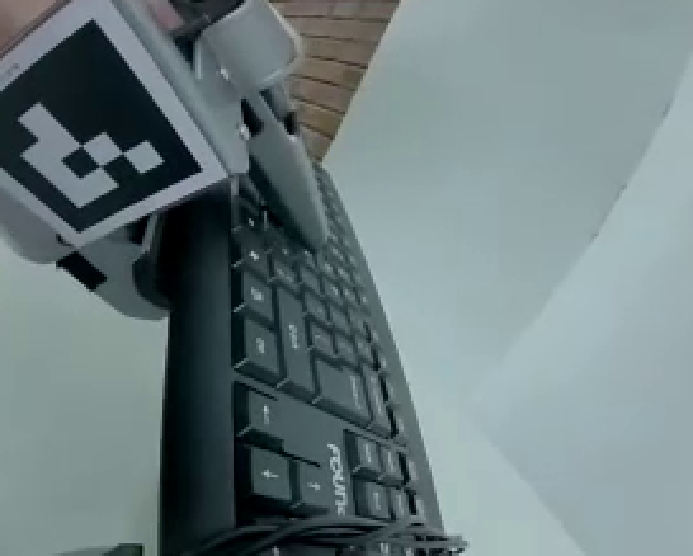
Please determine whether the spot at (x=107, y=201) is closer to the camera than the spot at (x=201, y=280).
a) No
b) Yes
b
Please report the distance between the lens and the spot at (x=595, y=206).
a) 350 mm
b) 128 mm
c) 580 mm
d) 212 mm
a
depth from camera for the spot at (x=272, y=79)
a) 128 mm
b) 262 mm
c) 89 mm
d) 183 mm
a
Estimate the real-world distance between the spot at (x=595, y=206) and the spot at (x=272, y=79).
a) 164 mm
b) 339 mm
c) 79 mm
b
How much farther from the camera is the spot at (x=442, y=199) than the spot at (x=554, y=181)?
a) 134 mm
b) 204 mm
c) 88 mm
c
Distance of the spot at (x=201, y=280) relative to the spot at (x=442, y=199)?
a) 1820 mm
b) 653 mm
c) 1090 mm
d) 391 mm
d
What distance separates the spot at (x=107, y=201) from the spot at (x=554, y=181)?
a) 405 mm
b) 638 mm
a
